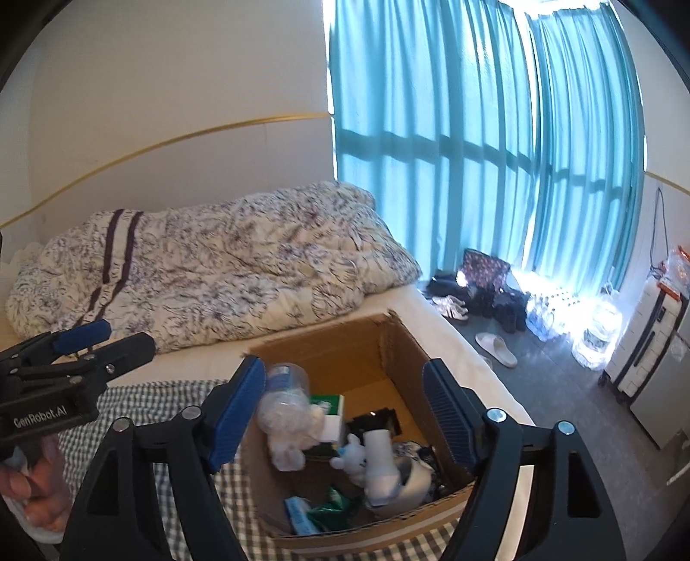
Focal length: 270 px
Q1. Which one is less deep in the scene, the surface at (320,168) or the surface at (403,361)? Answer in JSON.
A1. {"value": "surface at (403,361)"}

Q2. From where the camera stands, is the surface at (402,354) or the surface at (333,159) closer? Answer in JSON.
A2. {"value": "surface at (402,354)"}

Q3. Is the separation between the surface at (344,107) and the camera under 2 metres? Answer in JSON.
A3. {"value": true}

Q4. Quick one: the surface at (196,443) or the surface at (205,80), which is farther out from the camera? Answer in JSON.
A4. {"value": "surface at (205,80)"}

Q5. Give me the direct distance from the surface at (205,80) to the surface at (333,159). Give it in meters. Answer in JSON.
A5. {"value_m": 0.784}

